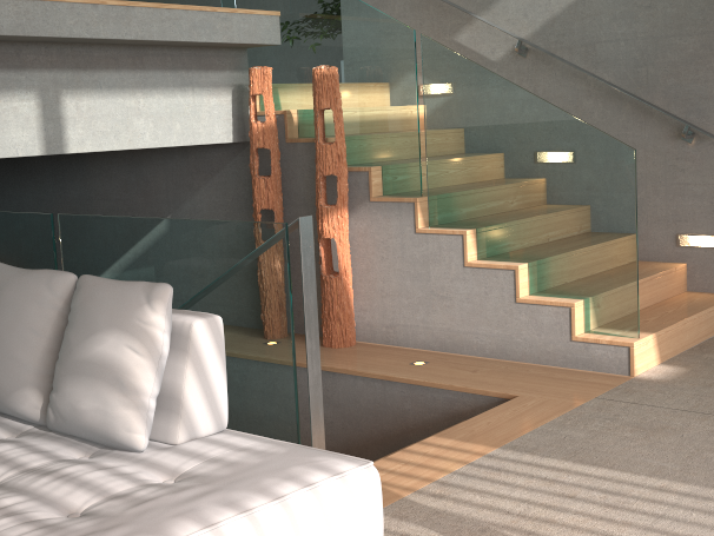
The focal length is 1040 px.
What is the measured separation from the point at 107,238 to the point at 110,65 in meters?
1.78

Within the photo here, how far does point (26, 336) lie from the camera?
135 inches

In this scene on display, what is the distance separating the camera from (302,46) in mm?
6277

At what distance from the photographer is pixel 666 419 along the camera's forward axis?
4349mm

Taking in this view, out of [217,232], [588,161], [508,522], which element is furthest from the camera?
[588,161]

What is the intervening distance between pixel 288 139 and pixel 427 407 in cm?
200

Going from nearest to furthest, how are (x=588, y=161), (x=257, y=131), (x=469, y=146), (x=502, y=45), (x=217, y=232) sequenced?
(x=217, y=232)
(x=588, y=161)
(x=469, y=146)
(x=257, y=131)
(x=502, y=45)

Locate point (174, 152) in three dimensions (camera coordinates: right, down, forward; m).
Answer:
(-1.21, -0.77, 7.04)

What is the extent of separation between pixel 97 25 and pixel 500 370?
8.81 ft

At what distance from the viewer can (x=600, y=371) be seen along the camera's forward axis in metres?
5.18

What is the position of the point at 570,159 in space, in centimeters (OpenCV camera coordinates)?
(108, -55, 521)

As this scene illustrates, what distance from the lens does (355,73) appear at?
6.04 metres

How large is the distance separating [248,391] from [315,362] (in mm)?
269

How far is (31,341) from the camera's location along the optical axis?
3.42 metres

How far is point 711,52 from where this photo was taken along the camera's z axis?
5981 millimetres

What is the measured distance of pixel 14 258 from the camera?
15.5 ft

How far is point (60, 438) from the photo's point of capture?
327 cm

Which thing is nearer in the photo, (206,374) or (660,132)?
(206,374)

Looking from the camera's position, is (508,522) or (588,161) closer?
(508,522)

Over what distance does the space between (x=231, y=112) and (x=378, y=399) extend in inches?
82.3

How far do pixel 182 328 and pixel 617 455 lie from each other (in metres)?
1.79

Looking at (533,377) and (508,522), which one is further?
(533,377)

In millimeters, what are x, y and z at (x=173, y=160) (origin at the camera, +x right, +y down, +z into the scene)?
(-1226, -721, 7057)
